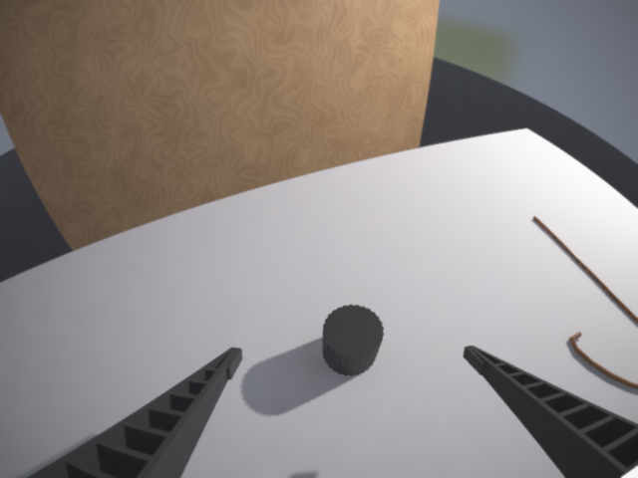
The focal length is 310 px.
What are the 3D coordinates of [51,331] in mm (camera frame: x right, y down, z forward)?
(-232, 80, 185)

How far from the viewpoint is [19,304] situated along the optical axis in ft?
0.653

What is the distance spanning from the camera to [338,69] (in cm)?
57.4

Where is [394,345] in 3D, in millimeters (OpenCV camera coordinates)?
(50, 70, 191)

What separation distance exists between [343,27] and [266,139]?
11.36 inches

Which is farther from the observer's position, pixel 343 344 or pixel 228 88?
pixel 228 88

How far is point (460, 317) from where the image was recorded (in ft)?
0.667

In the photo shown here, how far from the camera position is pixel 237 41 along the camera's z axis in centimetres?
45.4

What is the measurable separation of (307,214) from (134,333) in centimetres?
18.4

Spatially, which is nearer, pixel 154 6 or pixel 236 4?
pixel 154 6

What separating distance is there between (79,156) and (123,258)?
37.3 centimetres

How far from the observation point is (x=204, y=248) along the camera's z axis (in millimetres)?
256

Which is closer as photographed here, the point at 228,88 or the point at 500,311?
the point at 500,311

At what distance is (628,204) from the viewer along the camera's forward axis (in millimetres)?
315

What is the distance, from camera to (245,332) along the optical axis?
199 mm

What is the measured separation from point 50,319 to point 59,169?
0.406 m

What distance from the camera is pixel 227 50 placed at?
1.500 feet

